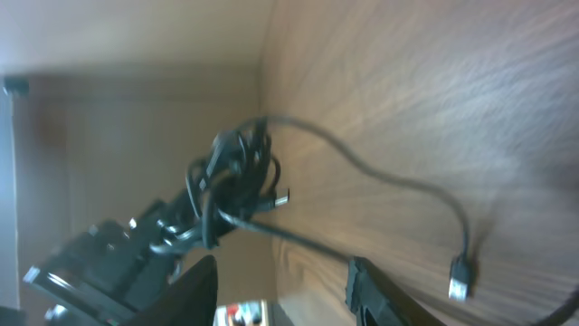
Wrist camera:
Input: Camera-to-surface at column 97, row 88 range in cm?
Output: 91.9 cm
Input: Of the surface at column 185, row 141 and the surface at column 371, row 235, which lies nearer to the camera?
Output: the surface at column 371, row 235
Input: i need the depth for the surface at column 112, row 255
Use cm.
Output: 18.7 cm
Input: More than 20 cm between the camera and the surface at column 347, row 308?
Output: yes
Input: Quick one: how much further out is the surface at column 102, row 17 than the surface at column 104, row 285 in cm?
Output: 51.6 cm
